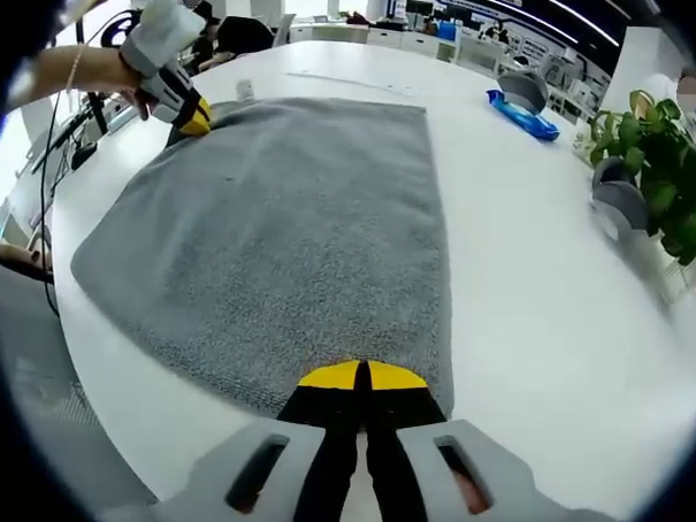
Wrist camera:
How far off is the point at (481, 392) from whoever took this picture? In this image, the depth of the point at (481, 392) is roughly 11.4 cm.
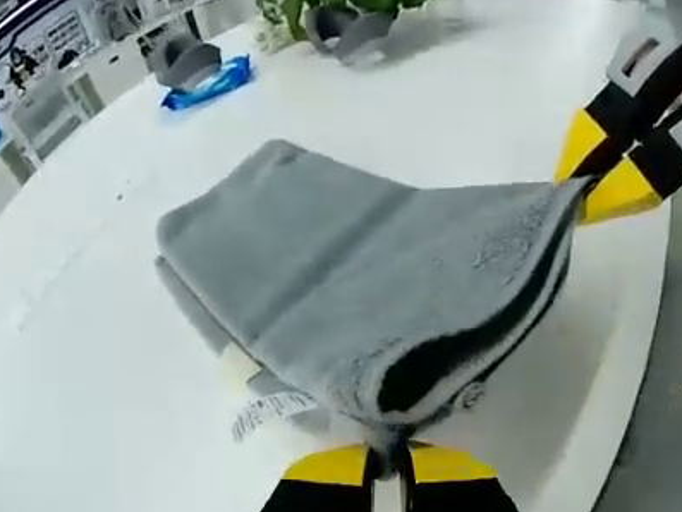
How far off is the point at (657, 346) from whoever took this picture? In this image, the depth of the point at (657, 346) is roughly 17.9 cm.
